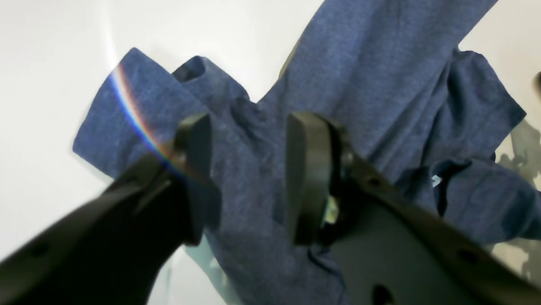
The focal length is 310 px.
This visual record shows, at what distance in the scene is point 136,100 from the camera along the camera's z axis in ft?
0.530

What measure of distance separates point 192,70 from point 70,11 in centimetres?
8.1

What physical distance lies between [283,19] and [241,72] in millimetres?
61

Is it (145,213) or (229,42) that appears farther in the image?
(229,42)

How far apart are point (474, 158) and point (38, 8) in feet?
1.099

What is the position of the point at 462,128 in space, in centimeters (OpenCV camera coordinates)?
(17.7, -2.2, 29.0)

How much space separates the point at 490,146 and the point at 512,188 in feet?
0.139

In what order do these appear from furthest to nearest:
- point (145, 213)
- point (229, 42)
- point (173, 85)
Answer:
1. point (229, 42)
2. point (173, 85)
3. point (145, 213)

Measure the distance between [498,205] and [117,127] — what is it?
1.018ft

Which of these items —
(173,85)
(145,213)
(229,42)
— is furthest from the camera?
(229,42)

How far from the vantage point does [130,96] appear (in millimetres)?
160

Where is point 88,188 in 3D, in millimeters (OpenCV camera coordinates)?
(-109, 21, 181)

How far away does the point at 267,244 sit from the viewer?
0.685 ft

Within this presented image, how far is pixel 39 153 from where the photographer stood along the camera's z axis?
0.566 ft

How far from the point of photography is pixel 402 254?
7.0cm

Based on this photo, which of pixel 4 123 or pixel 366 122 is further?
pixel 366 122

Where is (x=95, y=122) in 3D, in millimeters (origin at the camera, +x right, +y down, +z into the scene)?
(-92, -16, 159)

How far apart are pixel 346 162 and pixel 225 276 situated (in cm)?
15.5

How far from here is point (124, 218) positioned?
0.071m

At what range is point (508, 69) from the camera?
37.2 centimetres

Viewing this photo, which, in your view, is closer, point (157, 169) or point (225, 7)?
point (157, 169)

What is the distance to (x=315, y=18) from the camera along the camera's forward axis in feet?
0.837

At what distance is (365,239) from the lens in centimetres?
8.3
